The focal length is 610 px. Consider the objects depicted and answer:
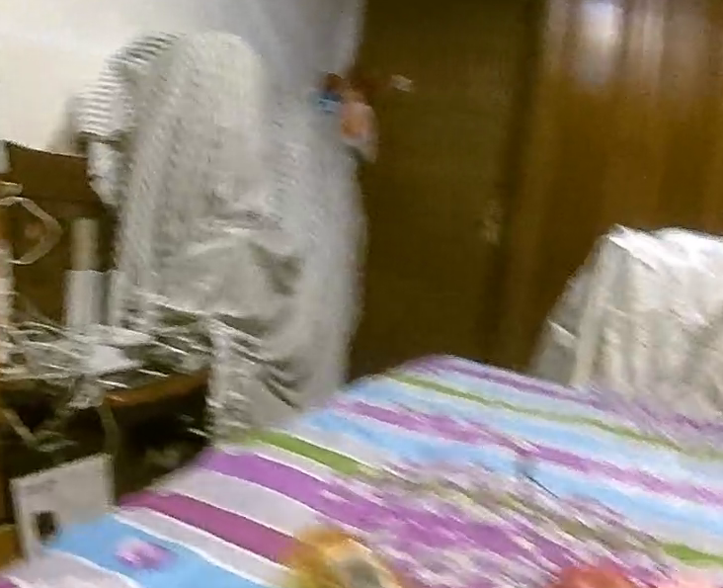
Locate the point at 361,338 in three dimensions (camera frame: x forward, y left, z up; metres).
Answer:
(2.732, 0.002, -0.199)

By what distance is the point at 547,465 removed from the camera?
684 mm

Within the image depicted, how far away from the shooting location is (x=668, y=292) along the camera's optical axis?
1.513m

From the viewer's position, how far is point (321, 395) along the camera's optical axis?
198.0cm

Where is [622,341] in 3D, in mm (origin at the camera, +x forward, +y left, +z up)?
(1535, -700, -109)

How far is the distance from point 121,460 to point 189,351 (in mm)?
316

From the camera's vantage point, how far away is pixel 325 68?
9.247 feet

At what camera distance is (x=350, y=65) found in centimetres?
289.7

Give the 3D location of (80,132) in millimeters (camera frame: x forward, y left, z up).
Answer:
(1483, 755, 466)

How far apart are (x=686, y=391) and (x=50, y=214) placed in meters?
1.704

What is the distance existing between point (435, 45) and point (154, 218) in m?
1.820

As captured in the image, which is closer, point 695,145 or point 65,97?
point 65,97

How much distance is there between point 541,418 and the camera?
93.0 cm

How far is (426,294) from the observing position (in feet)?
8.850

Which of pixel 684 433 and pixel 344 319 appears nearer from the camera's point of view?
pixel 684 433

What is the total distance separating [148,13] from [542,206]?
4.916 feet

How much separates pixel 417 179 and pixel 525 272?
83.5 cm

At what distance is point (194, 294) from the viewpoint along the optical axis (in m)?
1.445

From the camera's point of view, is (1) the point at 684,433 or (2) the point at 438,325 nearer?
(1) the point at 684,433

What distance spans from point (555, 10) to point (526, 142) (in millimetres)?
584

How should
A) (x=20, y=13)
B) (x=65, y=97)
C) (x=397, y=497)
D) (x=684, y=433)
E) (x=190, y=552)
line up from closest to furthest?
(x=190, y=552) → (x=397, y=497) → (x=684, y=433) → (x=20, y=13) → (x=65, y=97)

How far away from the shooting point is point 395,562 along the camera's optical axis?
16.18 inches

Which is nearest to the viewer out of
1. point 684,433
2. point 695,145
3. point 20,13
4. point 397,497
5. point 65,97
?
point 397,497
